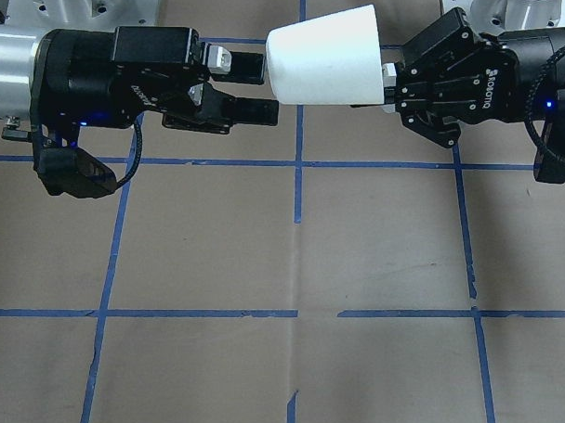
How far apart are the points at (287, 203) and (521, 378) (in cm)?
39.9
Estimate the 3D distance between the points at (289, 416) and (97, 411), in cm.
22.9
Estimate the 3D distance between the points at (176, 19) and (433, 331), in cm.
68.3
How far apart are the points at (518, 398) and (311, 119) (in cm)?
50.7
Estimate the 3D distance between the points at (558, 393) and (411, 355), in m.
0.189
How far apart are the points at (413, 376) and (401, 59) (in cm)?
44.6
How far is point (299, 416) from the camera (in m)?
0.786
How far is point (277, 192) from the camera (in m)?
0.942
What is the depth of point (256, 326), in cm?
84.0
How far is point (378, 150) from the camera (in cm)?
99.0
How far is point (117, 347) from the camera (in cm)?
81.8
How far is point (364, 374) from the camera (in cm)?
81.6
